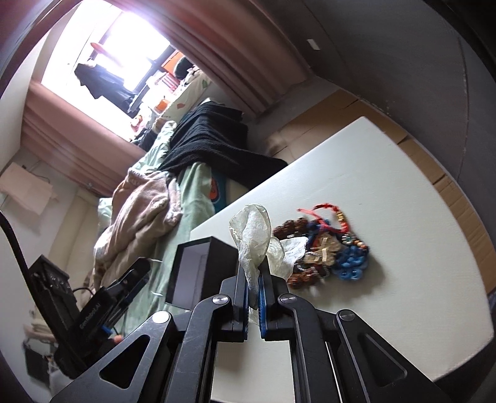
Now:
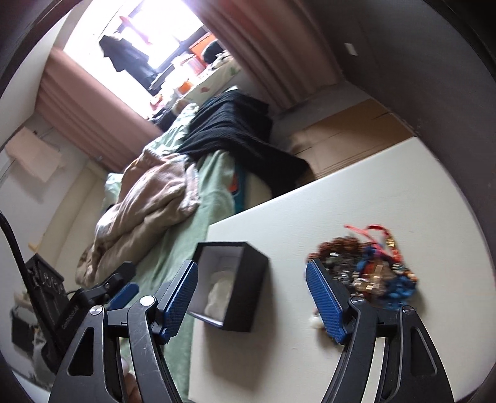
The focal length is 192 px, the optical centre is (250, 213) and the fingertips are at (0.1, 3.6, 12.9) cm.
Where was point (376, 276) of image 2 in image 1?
[323, 248]
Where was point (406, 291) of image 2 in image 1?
[357, 259]
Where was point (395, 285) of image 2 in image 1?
[347, 255]
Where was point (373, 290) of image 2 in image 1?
[322, 262]
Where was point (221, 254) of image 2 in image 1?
[200, 252]
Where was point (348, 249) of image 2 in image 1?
[297, 228]
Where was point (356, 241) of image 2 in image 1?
[303, 221]
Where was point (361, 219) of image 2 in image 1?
[313, 201]
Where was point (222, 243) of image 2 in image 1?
[196, 241]
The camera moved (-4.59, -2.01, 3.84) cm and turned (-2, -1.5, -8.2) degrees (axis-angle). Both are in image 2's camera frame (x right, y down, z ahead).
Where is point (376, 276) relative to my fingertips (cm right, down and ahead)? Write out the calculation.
Same point in image 1: (323, 248)
Lens distortion: too large to triangulate
Depth by eye ≈ 14.7 cm
Right of the camera ≈ 12.0 cm
Down from the camera ≈ 6.0 cm
From the fingertips = (right, down, depth) - fingertips = (12.0, 6.0, 14.7) - (0.1, 3.6, 12.9) = (11.9, 2.4, 1.8) cm
Between the fingers? no
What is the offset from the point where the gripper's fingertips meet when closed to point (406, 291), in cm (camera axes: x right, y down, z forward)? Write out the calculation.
Same point in image 1: (357, 259)
Lens distortion: too large to triangulate
Depth by eye ≈ 12.7 cm
Right of the camera ≈ 15.0 cm
Down from the camera ≈ 7.6 cm
From the fingertips = (right, down, depth) - fingertips = (15.0, 7.6, 12.7) - (0.1, 3.6, 12.9) = (14.9, 4.0, -0.2) cm
Between the fingers? no
